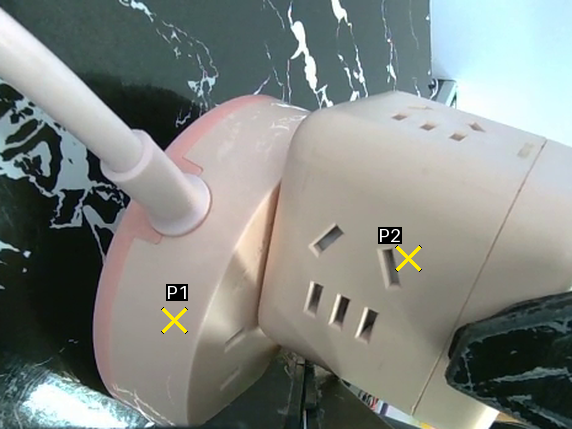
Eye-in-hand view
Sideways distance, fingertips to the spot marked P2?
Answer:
Looks like 20 millimeters to the right.
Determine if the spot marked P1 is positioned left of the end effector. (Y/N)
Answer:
Y.
